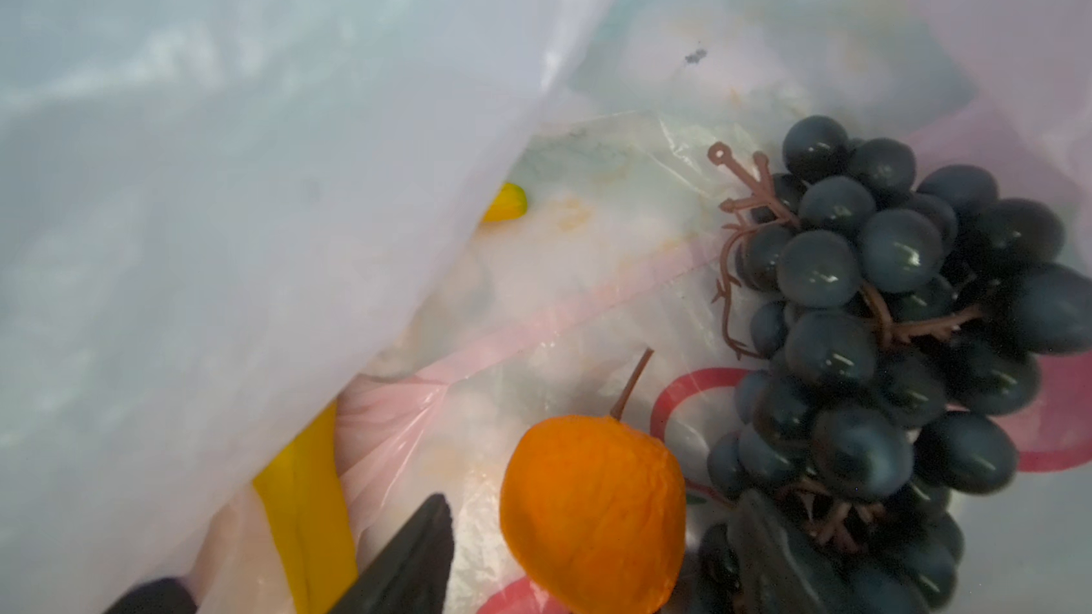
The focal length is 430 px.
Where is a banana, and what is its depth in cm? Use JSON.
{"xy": [303, 511], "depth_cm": 12.7}
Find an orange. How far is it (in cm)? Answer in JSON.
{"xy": [593, 523], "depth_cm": 10.4}
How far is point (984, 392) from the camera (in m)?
0.103
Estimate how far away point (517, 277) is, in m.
0.160
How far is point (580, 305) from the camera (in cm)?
15.7
